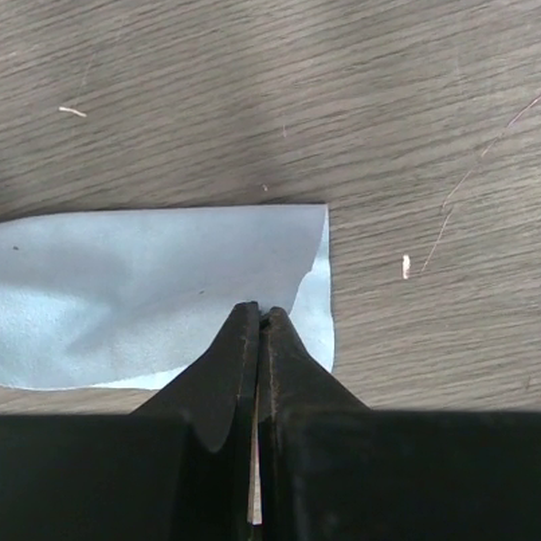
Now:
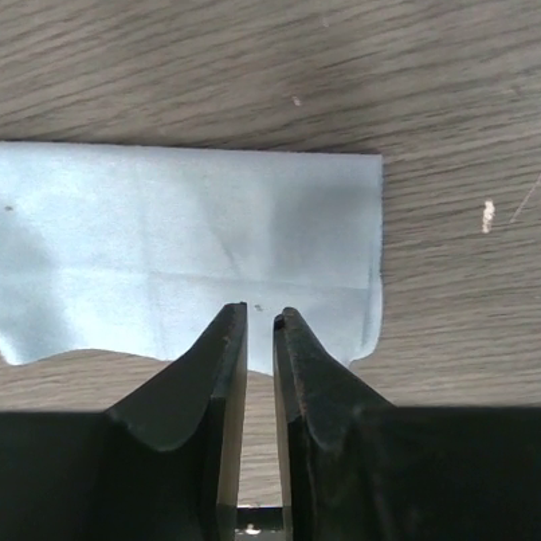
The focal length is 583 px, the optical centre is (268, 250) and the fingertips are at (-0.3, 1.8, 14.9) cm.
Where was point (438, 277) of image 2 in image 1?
[373, 314]
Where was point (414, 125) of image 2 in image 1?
[349, 203]
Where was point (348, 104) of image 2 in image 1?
[302, 189]
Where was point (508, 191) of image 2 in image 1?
[418, 247]
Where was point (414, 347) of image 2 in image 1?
[360, 371]
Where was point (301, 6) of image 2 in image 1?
[267, 123]
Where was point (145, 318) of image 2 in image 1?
[127, 346]
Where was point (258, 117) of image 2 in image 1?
[237, 199]
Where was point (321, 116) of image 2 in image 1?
[284, 197]
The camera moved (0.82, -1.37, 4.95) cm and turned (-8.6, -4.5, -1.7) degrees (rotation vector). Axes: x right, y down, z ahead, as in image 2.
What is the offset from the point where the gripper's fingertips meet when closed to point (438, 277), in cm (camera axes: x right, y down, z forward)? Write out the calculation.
In image 1: (373, 314)
Lens distortion: small
Corrected for the turn = (373, 314) rotated by (8.6, 4.5, 1.7) degrees = (420, 230)
Parallax in y = 230 - 277 = -47 px
Pixels from centre = 230 - 250 = -20 px
Depth = (focal length * move down - pixels from centre * move ahead) / parallax = (583 * (-1.37) - (-20) * 4.95) / (-47) = (-798.71 - (-99)) / (-47) = -699.71 / (-47) = 14.9 cm
Right of the camera = (x - centre x) * depth / focal length = (438 - 268) * 14.9 / 583 = 4.3 cm
Down from the camera = (y - centre y) * depth / focal length = (277 - 250) * 14.9 / 583 = 0.7 cm
From the fingertips = (right, down, depth) - fingertips = (4.3, 0.7, 14.9) - (-0.3, 1.8, 14.9) = (4.6, -1.1, 0.0) cm
Would the fingertips close on that exact spot? maybe
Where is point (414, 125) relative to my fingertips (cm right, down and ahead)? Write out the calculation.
In image 1: (349, 203)
Lens distortion: small, but the shift is too small to rely on once the turn is undone
Depth ≈ 13.5 cm
Right of the camera = (x - centre x) * depth / focal length = (414 - 268) * 13.5 / 583 = 3.4 cm
Down from the camera = (y - centre y) * depth / focal length = (125 - 250) * 13.5 / 583 = -2.9 cm
From the fingertips = (right, down, depth) - fingertips = (3.4, -2.9, 13.5) - (-0.3, 1.8, 14.9) = (3.7, -4.7, -1.4) cm
Would the fingertips close on that exact spot? no
